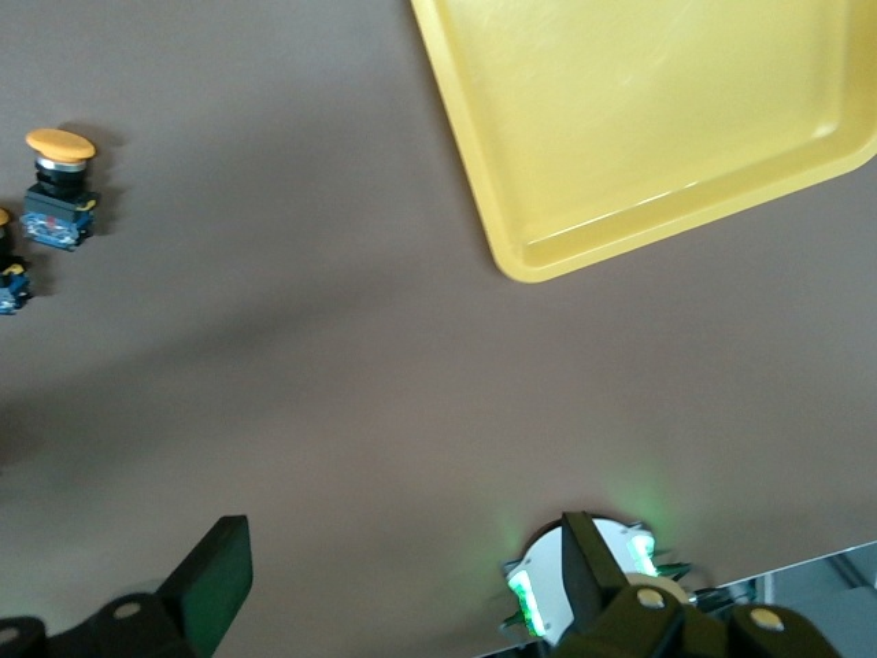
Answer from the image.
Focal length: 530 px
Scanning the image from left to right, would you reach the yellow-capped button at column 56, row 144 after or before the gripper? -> before
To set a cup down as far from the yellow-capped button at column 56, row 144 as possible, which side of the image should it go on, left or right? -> right
